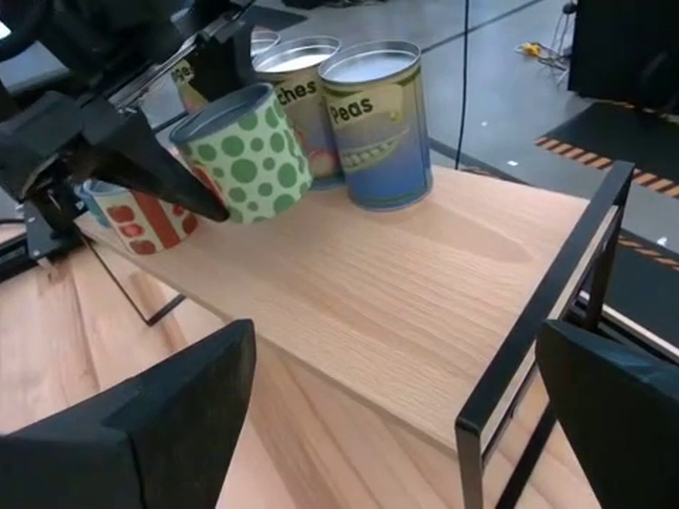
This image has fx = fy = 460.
Operator: How far do you reckon the spot at pixel (579,185) is from the spot at pixel (84,293)? Report lengths in mm. Leave out the unit.
Robot: 1854
Operator: Tell me whether the spot at pixel (45,338) is closer to the camera than the spot at pixel (320,444).
Robot: No
Operator: Estimate the real-world distance between the spot at pixel (45,338) and the spot at pixel (252,82). Report lengths in mm. Leave out the unit.
Robot: 430
